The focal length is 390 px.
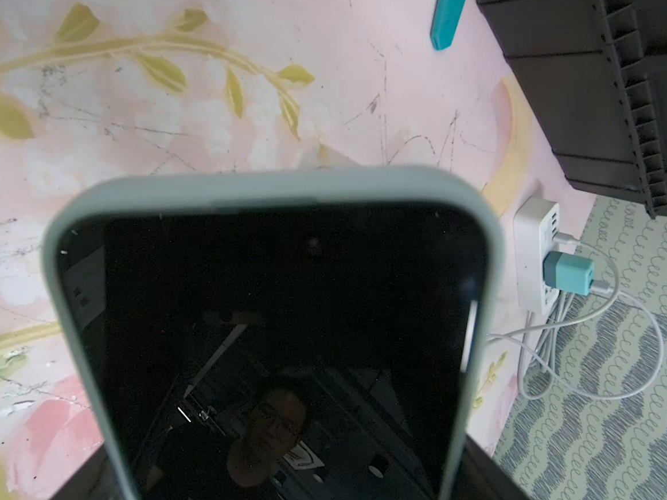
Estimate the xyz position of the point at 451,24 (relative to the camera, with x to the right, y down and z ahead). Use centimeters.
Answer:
(9.6, -17.6, 32.7)

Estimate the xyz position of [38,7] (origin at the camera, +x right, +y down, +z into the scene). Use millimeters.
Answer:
(-131, -101, 152)

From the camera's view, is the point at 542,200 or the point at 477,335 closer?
the point at 477,335

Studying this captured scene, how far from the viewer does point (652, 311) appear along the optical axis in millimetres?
681

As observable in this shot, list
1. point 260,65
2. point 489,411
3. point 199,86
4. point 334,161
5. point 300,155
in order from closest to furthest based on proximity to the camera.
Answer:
point 199,86 → point 260,65 → point 300,155 → point 334,161 → point 489,411

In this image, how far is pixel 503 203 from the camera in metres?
0.488

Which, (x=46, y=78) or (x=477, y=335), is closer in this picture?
(x=477, y=335)

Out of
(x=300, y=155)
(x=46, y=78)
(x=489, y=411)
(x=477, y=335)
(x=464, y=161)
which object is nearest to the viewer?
(x=477, y=335)

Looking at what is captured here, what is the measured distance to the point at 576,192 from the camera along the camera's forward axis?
2.073ft

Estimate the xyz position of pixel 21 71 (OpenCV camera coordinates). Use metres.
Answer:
(-0.140, -0.075, 0.153)

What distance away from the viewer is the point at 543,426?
72.9 centimetres

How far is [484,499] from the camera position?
8.0 centimetres

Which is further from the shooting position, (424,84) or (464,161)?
(464,161)

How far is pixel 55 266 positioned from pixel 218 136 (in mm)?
179

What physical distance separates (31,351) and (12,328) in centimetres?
1.5

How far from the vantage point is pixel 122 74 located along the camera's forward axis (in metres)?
0.181

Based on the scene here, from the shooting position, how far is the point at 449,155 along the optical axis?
1.276ft

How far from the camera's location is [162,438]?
8.1cm

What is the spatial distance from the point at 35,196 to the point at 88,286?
0.151 meters

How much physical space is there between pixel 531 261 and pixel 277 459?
520 millimetres

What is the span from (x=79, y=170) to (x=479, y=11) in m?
0.358

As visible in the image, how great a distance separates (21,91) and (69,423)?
0.170 meters

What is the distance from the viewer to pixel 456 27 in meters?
0.331
